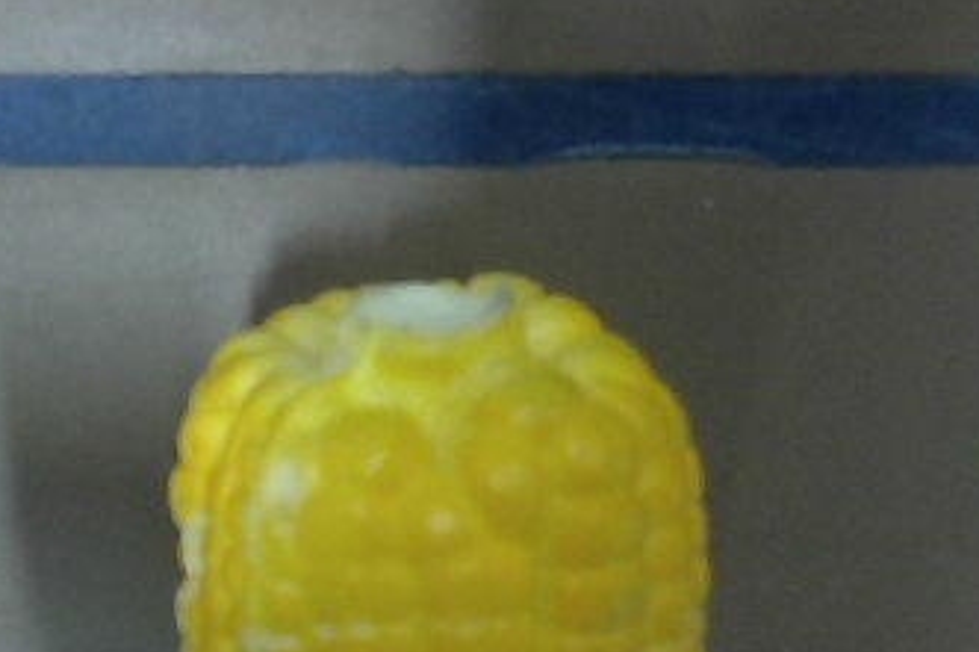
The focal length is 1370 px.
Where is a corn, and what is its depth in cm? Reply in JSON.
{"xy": [434, 494], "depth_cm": 12.0}
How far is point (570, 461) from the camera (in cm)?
12.1
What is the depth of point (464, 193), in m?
0.148
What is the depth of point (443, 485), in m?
0.120
